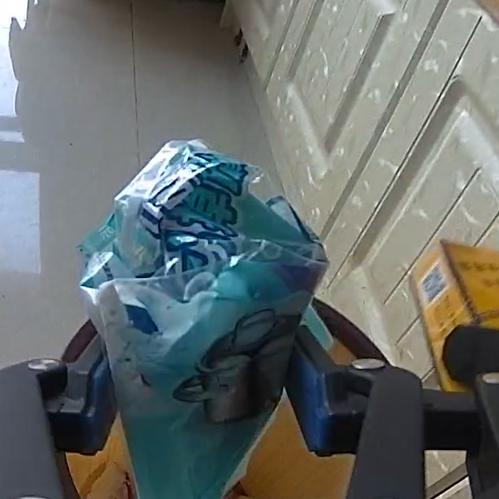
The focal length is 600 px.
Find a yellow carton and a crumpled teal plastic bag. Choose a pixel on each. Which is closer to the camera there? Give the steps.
Yellow carton: at (490, 297), depth ≈ 18.5 cm
Crumpled teal plastic bag: at (201, 273), depth ≈ 13.0 cm
Compare the depths: 13.0 < 18.5
Closer: crumpled teal plastic bag
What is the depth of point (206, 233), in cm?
14.4
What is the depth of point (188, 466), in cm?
13.2
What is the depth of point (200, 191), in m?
0.15
